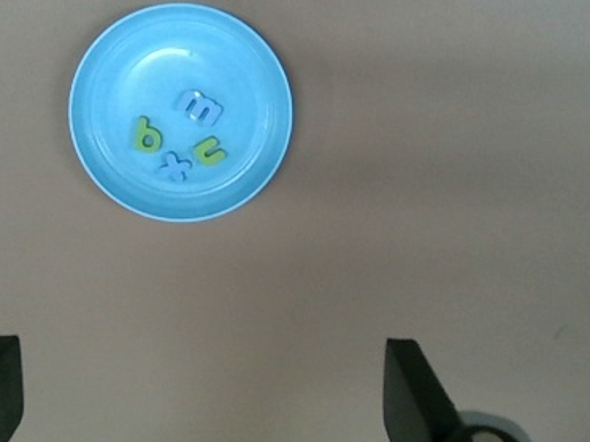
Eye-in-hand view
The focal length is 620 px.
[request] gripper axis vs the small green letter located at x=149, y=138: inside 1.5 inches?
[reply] no
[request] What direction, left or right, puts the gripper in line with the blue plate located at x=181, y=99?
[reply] left
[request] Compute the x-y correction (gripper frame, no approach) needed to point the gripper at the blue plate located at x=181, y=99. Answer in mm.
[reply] 46 to the left; 66 up
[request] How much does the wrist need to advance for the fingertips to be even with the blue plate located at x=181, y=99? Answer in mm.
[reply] 412
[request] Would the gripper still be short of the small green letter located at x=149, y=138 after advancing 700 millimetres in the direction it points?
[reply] no
